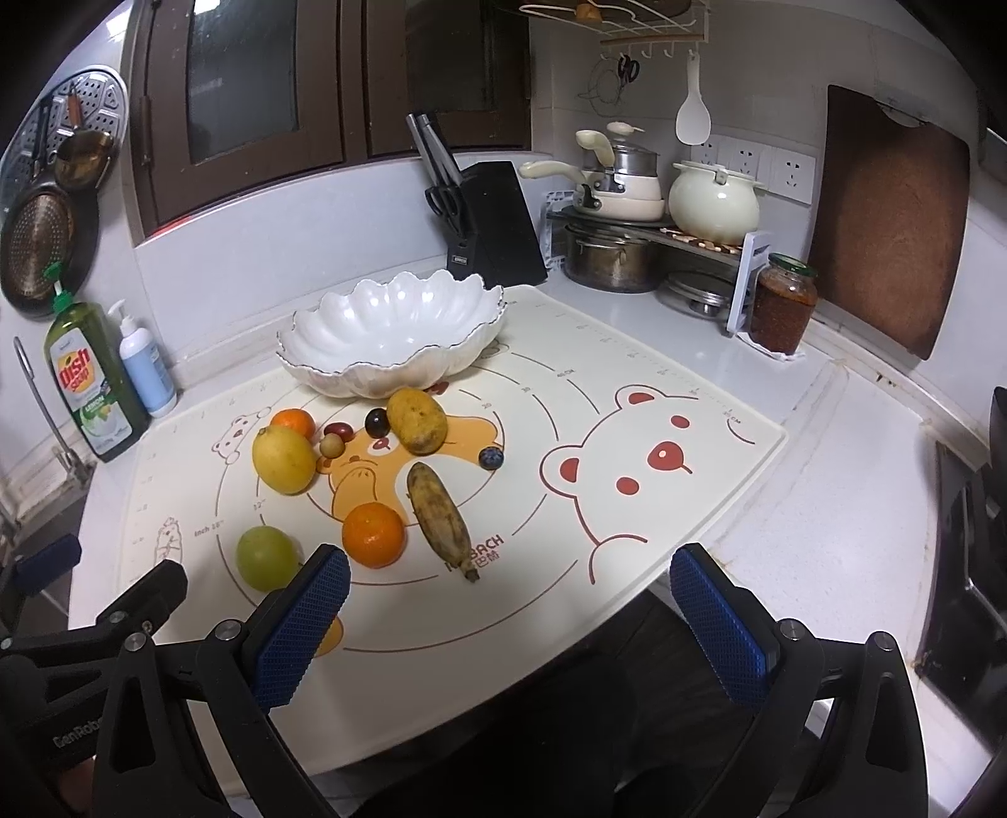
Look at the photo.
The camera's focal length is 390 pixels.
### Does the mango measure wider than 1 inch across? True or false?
true

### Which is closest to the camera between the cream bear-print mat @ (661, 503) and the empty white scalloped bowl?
the cream bear-print mat

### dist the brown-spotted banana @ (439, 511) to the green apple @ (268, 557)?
5.0 inches

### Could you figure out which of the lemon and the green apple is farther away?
the lemon

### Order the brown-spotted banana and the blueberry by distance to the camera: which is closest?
the brown-spotted banana

